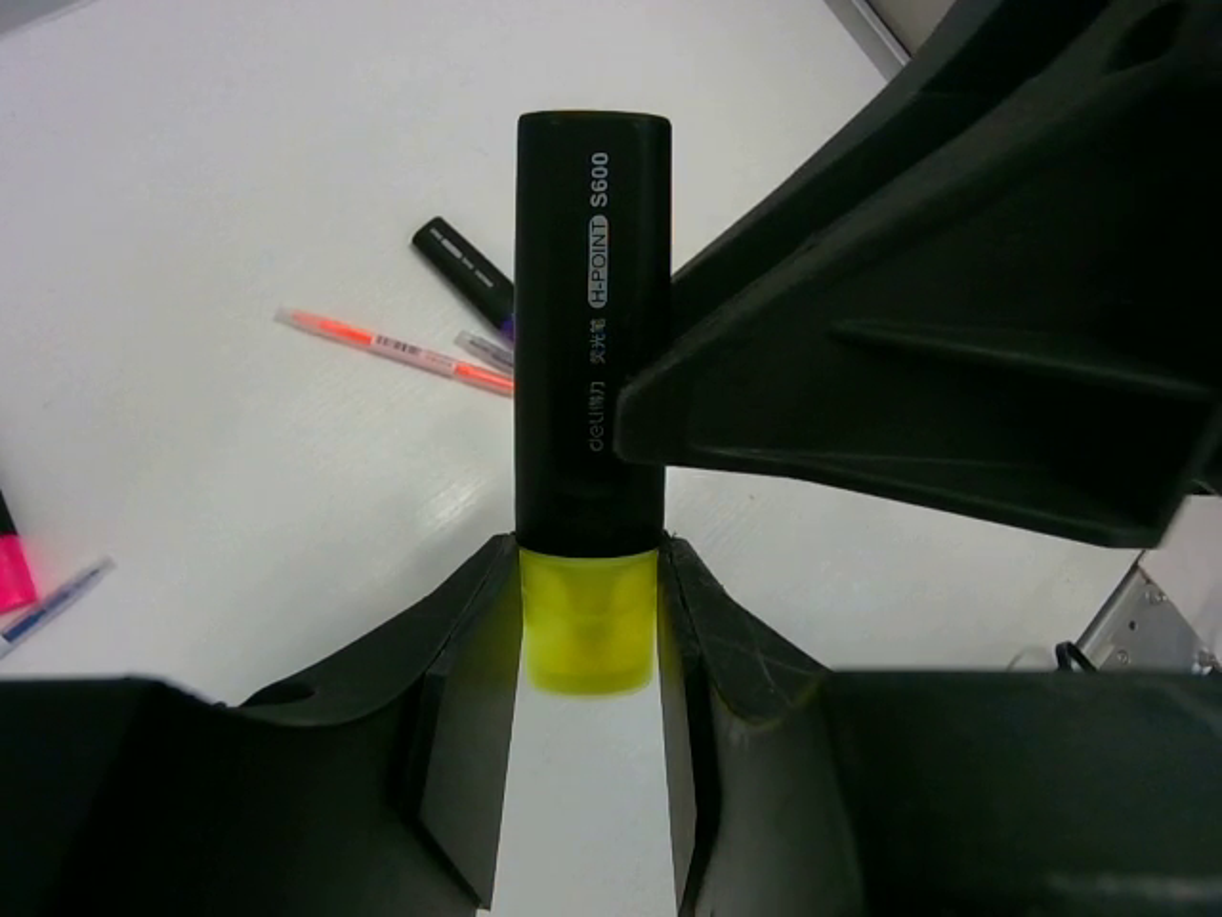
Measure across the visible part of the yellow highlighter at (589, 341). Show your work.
Real span ≈ 10.1 cm
Opposite edges: (582, 692), (595, 113)
Apparent span = √((595 − 582)² + (692 − 113)²) = 579 px
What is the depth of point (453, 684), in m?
0.09
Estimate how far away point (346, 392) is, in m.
0.41
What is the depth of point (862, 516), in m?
0.49
